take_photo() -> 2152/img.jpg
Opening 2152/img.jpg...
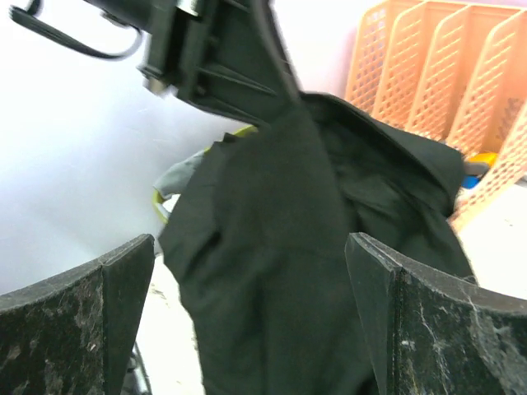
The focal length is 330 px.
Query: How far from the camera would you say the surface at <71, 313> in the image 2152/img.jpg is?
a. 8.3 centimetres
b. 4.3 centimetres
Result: a. 8.3 centimetres
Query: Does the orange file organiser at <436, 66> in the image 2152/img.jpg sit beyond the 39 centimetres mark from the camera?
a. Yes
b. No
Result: a. Yes
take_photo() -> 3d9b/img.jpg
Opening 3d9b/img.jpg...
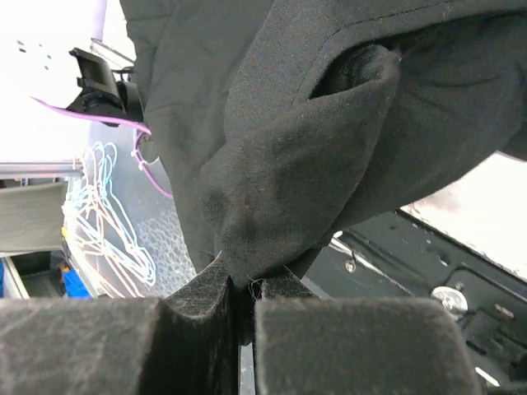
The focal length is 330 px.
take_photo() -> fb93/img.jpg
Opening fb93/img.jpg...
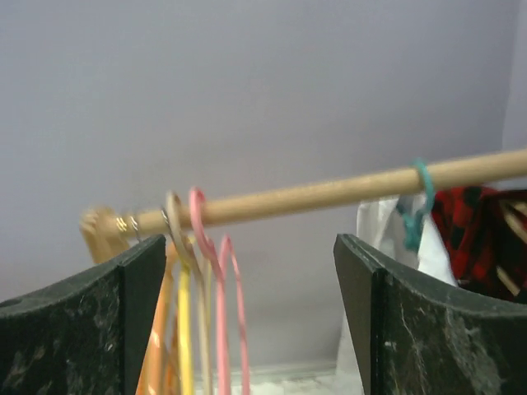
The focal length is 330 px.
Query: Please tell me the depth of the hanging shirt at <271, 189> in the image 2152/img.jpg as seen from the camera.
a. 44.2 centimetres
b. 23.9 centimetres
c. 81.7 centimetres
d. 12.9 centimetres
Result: b. 23.9 centimetres
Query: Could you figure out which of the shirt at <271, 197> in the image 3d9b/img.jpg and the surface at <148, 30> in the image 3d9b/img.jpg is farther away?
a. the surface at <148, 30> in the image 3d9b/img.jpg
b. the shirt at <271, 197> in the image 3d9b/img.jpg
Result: a. the surface at <148, 30> in the image 3d9b/img.jpg
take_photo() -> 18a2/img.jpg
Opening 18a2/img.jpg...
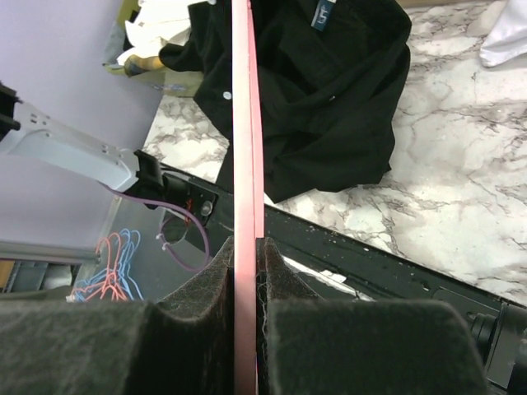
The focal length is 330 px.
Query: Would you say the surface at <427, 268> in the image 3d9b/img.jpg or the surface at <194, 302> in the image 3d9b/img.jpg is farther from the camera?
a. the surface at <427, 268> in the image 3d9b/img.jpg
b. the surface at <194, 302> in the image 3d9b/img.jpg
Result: a. the surface at <427, 268> in the image 3d9b/img.jpg
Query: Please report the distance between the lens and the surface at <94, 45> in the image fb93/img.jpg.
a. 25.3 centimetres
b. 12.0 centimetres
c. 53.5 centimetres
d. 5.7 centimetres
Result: c. 53.5 centimetres
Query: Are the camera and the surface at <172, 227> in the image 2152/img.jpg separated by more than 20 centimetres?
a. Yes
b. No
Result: a. Yes
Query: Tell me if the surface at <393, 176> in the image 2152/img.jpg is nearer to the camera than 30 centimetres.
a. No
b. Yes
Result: b. Yes
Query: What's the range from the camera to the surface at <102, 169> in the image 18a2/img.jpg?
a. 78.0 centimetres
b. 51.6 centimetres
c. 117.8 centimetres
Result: b. 51.6 centimetres
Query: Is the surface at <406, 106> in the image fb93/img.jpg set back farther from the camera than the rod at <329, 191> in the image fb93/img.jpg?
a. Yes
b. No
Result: a. Yes
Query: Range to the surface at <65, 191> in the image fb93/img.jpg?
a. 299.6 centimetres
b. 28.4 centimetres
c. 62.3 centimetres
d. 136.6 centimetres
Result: c. 62.3 centimetres
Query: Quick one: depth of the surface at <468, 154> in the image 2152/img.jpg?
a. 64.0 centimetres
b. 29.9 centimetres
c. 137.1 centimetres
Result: a. 64.0 centimetres
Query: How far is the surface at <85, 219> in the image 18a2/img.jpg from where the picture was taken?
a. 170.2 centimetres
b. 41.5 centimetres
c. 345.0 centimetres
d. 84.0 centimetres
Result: d. 84.0 centimetres
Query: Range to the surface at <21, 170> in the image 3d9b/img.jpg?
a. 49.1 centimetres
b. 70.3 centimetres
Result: b. 70.3 centimetres
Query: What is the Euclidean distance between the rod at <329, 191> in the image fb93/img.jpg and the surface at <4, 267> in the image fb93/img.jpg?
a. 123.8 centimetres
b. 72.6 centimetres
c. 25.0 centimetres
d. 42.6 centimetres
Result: b. 72.6 centimetres
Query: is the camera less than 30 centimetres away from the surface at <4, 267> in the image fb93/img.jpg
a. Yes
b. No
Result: b. No
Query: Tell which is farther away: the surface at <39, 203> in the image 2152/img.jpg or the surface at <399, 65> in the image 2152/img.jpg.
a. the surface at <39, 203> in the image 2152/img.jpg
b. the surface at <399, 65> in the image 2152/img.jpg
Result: b. the surface at <399, 65> in the image 2152/img.jpg
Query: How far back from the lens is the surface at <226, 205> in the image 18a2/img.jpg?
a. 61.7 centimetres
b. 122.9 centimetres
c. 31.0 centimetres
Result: a. 61.7 centimetres
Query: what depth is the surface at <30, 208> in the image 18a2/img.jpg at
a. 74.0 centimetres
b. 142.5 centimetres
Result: a. 74.0 centimetres
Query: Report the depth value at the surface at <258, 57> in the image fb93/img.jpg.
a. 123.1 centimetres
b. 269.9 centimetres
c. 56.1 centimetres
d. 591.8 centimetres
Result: c. 56.1 centimetres
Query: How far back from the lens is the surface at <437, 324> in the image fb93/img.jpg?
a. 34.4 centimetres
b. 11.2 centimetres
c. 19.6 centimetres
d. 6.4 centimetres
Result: d. 6.4 centimetres
